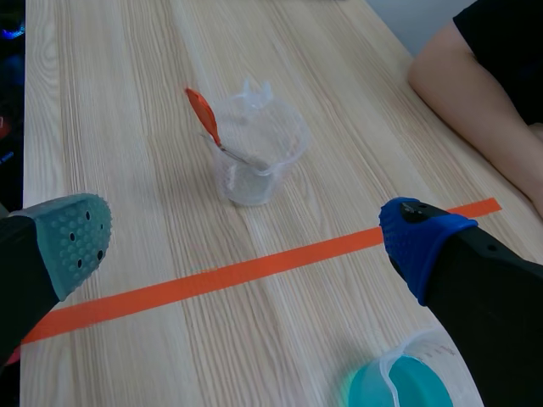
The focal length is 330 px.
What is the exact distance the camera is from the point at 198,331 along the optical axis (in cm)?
28.6

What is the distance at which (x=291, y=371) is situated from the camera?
28.2cm

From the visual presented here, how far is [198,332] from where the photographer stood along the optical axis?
285mm

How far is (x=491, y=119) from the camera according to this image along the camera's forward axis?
1.473ft

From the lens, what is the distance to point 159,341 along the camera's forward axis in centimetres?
27.6

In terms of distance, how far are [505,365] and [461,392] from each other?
22.7cm

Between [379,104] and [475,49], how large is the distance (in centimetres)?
14.2

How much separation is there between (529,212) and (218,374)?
437 mm

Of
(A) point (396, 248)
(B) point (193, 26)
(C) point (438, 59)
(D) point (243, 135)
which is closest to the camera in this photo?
(A) point (396, 248)

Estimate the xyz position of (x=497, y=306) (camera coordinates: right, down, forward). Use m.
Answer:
(0.046, 0.022, 0.068)

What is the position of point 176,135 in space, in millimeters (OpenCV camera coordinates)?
(-121, -80, 398)

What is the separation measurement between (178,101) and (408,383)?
39.7cm

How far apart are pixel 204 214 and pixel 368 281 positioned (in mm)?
183

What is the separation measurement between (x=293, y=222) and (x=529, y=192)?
332mm

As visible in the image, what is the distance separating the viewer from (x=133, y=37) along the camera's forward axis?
48.1cm

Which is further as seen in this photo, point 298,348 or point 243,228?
point 243,228

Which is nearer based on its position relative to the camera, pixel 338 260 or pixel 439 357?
pixel 439 357

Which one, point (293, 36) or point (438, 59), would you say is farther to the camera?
point (293, 36)

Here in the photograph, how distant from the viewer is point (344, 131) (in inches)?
18.03

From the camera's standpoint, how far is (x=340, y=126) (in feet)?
1.516

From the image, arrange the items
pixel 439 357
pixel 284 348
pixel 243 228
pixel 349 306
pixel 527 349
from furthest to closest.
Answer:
pixel 243 228 → pixel 349 306 → pixel 284 348 → pixel 439 357 → pixel 527 349

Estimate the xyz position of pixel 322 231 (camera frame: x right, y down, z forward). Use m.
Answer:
(0.050, 0.033, 0.364)

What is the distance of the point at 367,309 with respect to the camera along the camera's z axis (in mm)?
325
